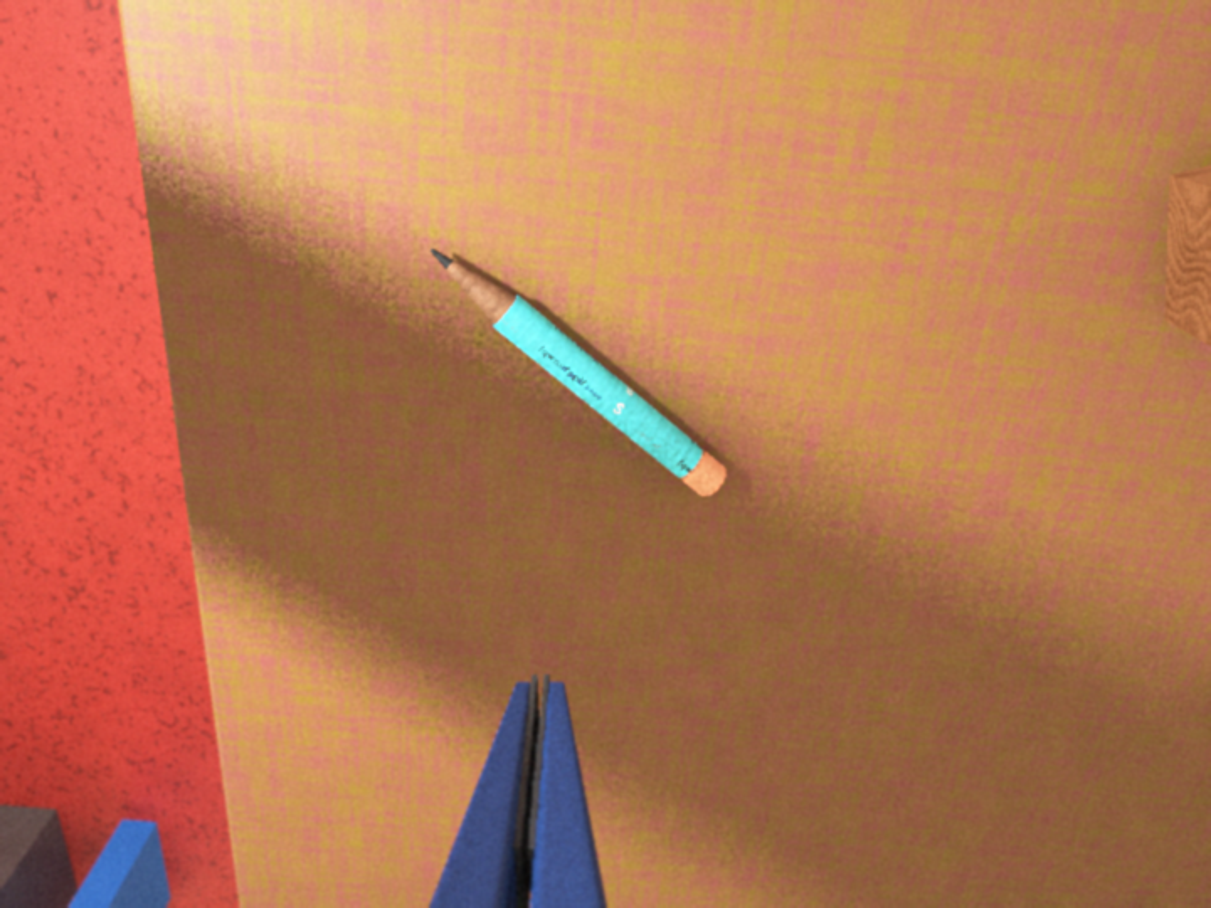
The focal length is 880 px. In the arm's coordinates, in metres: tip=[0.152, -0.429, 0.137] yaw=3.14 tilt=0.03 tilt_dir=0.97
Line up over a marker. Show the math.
Marker: at (589, 380)
Spot straight below the gripper: (579, 369)
Gap right in the picture ≈ 0.003 m
Gap up in the picture ≈ -0.003 m
Picture right, in the arm's axes = (cos(yaw), sin(yaw)) = (cos(3.14), sin(3.14)) = (-1.000, 0.002)
Picture up, in the arm's axes = (-sin(yaw), cos(yaw)) = (-0.002, -1.000)
Move = gap right · picture right + gap up · picture up = 0.003 · (-1.000, 0.002) + (-0.003) · (-0.002, -1.000) = (-0.003, 0.003) m
Target = tip + move = (0.152, -0.429) + (-0.003, 0.003) = (0.149, -0.426) m
Distance to move = √((-0.003)² + 0.003²) = 0.004 m
Lined up before moving (within 0.02 m)? 0.004 < 0.02, so yes
